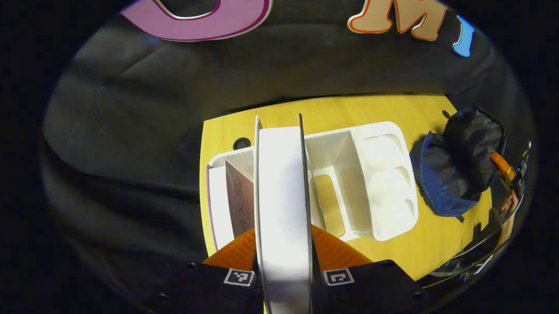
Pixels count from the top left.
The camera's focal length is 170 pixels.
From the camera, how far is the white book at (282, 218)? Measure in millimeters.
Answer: 106 mm.
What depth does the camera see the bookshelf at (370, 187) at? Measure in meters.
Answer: 0.250 m.
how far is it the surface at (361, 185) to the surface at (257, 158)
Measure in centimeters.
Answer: 22.9 cm.
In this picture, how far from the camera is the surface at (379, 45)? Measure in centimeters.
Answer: 24.5 cm.
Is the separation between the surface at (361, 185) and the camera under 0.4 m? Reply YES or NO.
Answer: YES.
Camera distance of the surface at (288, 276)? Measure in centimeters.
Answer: 8.4 cm.
